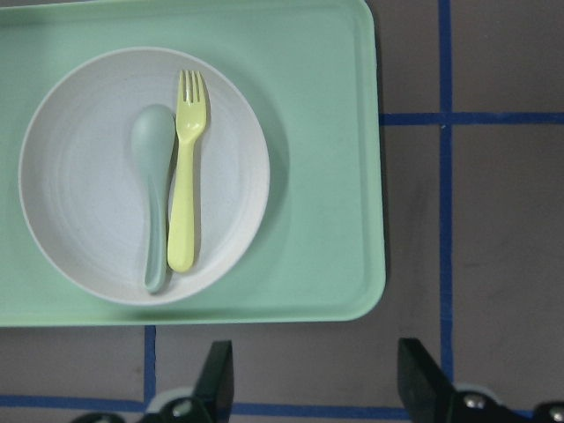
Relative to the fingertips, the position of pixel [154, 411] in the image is lower.
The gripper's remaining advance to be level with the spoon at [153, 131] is 183 mm.
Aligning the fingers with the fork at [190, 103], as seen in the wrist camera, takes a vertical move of 128 mm up.
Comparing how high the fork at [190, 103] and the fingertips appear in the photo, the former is higher.
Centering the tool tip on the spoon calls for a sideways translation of 119 mm to the left.
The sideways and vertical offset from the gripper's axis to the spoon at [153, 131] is 119 mm to the left and 105 mm up.
